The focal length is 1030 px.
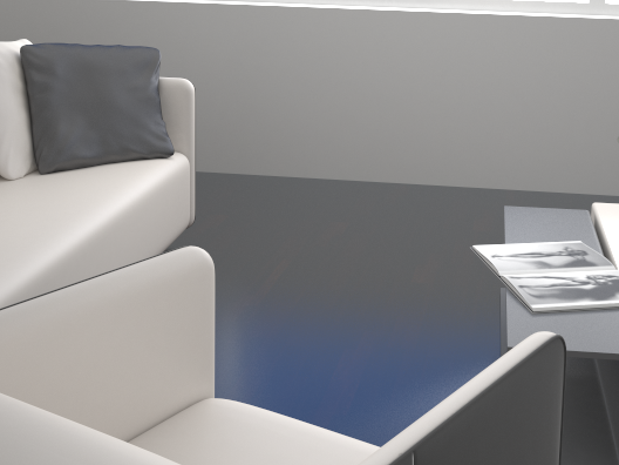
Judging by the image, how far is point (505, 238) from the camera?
127 inches

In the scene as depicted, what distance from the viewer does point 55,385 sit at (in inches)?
68.2

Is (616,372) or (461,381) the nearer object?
(616,372)

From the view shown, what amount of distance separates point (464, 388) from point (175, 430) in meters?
0.68

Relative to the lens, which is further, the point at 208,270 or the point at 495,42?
the point at 495,42

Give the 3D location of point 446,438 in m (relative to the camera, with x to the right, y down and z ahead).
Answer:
(0.17, 0.25, 1.31)

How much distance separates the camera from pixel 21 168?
3.70 m

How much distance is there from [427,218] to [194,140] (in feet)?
3.68

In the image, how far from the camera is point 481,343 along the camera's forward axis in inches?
128

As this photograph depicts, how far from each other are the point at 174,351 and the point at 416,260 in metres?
2.19

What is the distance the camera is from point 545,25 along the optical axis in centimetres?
483

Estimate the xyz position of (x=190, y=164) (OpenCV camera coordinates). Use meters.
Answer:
(-0.47, -0.27, 4.14)

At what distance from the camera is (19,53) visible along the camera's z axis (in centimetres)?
386

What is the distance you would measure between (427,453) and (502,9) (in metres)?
4.11

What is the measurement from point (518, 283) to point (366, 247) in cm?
146

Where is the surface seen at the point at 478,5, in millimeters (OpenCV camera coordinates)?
(851, -1138, 5075)

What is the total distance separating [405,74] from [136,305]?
3415 millimetres

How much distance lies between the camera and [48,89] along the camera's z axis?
3.80 m

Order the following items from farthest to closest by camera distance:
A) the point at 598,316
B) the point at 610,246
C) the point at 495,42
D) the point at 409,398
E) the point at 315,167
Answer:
the point at 315,167
the point at 495,42
the point at 610,246
the point at 409,398
the point at 598,316

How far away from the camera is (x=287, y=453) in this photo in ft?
5.94

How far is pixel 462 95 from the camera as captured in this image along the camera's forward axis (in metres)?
5.02

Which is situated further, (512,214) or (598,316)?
(512,214)

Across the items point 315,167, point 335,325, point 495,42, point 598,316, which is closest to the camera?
point 598,316
